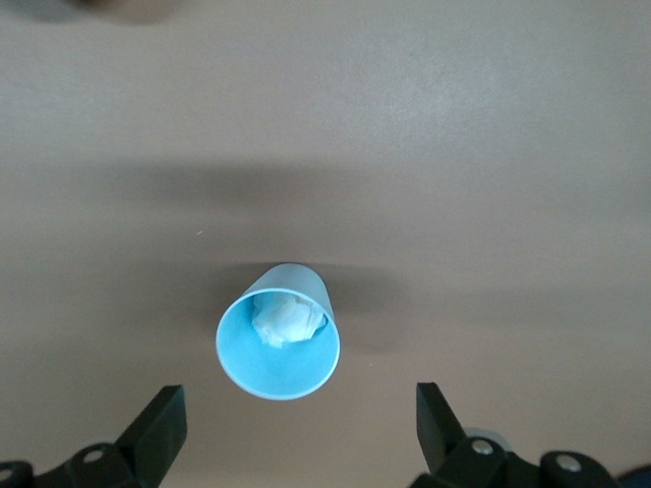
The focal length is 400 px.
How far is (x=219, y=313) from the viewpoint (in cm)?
32.7

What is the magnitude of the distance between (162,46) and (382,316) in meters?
0.259

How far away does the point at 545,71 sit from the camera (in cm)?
26.8

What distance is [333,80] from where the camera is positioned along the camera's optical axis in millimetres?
274

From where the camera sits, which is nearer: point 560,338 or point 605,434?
point 560,338

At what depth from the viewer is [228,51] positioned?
27.1 cm

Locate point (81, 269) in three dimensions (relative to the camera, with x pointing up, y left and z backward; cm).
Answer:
(-2.0, 20.2, -32.1)

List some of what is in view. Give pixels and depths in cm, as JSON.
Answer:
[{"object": "cup", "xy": [279, 332], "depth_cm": 29.5}]

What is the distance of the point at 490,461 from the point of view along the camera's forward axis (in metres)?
0.098

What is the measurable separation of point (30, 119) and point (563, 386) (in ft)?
1.565

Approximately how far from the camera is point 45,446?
1.223 feet

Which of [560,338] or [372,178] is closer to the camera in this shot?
[372,178]

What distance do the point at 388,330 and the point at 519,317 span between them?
107 mm

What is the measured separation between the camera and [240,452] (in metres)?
0.367

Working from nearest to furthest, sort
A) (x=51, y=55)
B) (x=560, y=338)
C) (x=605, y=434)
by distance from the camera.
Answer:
(x=51, y=55)
(x=560, y=338)
(x=605, y=434)

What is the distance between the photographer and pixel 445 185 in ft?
0.958

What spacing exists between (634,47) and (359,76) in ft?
0.604

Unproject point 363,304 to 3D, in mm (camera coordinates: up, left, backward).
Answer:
(-48, -29, -320)
